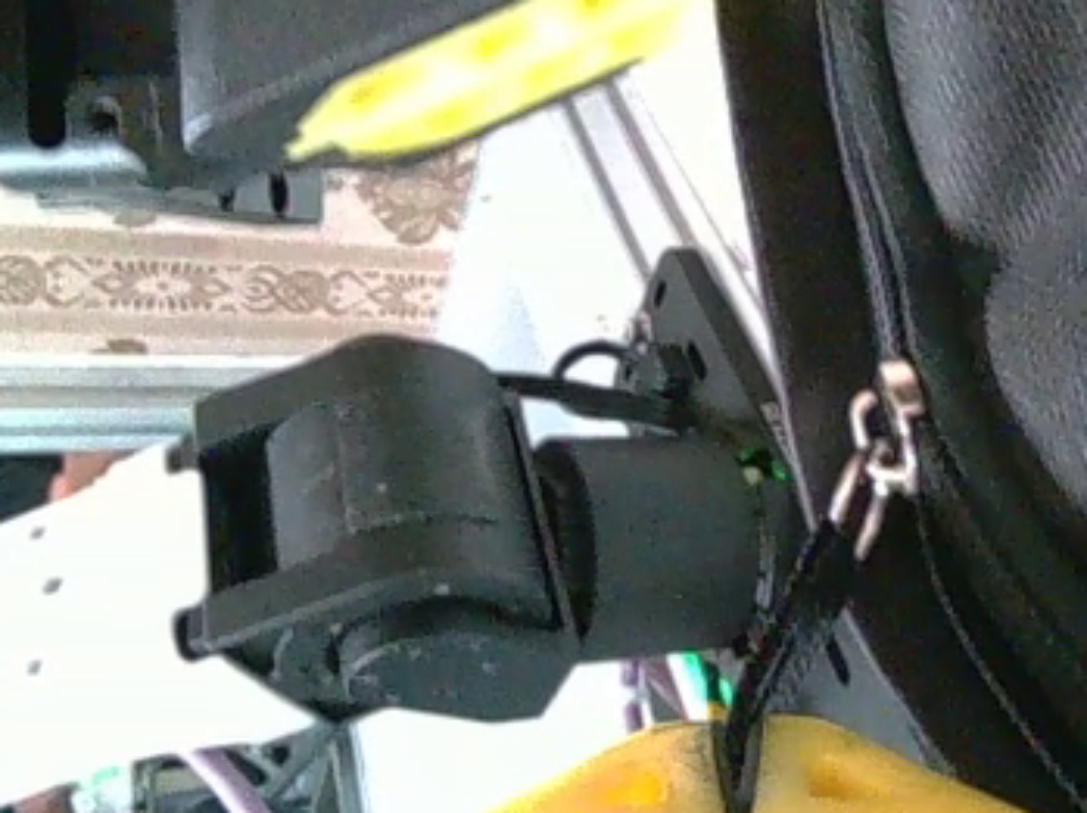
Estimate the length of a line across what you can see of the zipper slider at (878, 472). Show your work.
Actual size ≈ 2.2 cm
Edge pixels: (860, 560), (903, 362)
Size in pixels = sqrt((903 - 860)^2 + (560 - 362)^2) = 203 px
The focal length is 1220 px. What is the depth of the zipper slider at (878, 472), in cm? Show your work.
Depth = focal length * actual size / size in pixels = 1220 * 2.2 / 203 = 13.2 cm
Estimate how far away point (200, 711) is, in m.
0.275
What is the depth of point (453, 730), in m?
0.644
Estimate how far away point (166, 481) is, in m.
0.288
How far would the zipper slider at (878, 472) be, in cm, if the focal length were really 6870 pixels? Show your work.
Depth = focal length * actual size / size in pixels = 6870 * 2.2 / 203 = 74.5 cm
